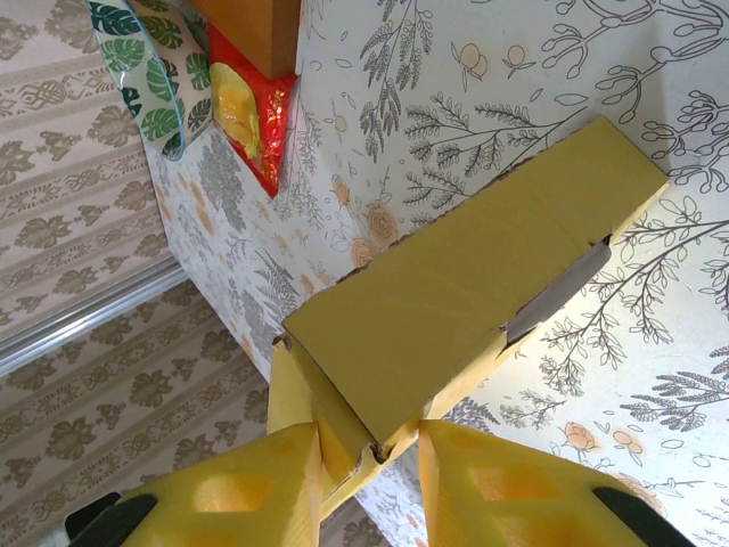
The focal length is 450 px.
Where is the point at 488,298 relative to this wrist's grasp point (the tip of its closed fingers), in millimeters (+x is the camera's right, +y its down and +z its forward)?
(26, -30, 7)

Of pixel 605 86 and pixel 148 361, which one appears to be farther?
pixel 148 361

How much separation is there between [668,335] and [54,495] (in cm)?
84.2

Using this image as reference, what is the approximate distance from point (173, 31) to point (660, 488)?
0.376m

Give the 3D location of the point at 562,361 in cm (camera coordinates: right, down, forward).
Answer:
(9.6, 4.4, 21.9)

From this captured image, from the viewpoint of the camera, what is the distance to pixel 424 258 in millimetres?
103

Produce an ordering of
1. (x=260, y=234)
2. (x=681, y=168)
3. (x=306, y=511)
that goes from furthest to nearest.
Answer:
(x=260, y=234)
(x=681, y=168)
(x=306, y=511)

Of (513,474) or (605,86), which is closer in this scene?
(513,474)

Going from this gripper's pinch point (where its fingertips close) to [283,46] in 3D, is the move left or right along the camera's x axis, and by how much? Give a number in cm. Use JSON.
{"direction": "left", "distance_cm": 4.8}

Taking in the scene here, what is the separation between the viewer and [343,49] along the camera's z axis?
224mm

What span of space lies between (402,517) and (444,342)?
1.806 feet

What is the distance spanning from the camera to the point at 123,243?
75.2cm

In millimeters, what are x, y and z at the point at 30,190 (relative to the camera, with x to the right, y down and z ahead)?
(-431, -105, 560)

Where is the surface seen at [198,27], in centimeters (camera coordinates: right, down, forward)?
(-11.6, -16.8, 30.1)

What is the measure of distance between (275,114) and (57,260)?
1.923 feet

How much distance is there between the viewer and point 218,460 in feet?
0.240

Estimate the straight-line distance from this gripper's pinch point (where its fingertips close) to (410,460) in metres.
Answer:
0.378

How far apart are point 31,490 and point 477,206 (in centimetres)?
84.8

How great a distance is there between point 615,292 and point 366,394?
0.138 meters

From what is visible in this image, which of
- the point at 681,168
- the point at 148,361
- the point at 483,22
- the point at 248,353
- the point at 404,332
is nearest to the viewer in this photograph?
the point at 404,332

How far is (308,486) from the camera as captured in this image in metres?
0.071

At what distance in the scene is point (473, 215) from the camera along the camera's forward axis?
0.113 m

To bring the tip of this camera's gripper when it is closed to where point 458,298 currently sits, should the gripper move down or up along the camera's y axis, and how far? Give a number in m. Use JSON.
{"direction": "up", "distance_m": 0.030}

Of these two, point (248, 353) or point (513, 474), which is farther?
point (248, 353)

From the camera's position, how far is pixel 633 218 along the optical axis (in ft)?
0.443

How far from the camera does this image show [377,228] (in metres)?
0.281

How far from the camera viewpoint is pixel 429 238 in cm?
10.6
